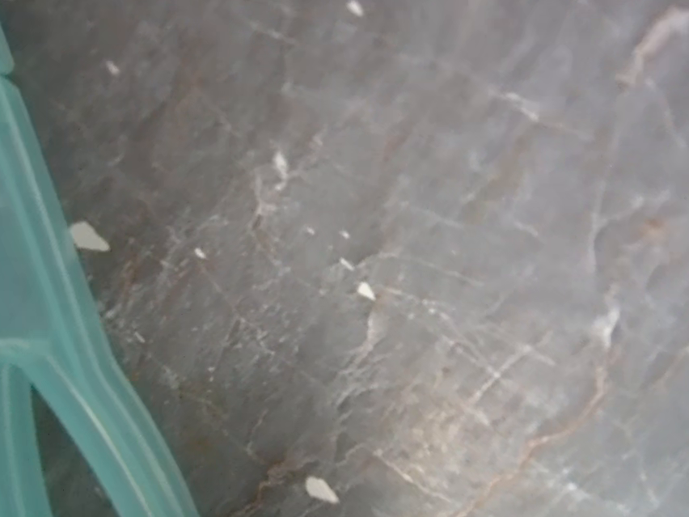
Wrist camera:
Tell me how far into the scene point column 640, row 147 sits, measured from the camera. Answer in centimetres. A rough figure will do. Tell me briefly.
Roughly 10cm.

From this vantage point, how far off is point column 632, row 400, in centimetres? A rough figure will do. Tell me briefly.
It's about 10cm away.

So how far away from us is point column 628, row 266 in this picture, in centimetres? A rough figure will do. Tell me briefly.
That's 10cm.

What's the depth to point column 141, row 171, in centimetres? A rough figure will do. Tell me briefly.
It's roughly 8cm from the lens.

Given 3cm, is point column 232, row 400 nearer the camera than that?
no

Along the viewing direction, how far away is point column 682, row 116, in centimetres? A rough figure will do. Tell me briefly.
The depth is 10cm.

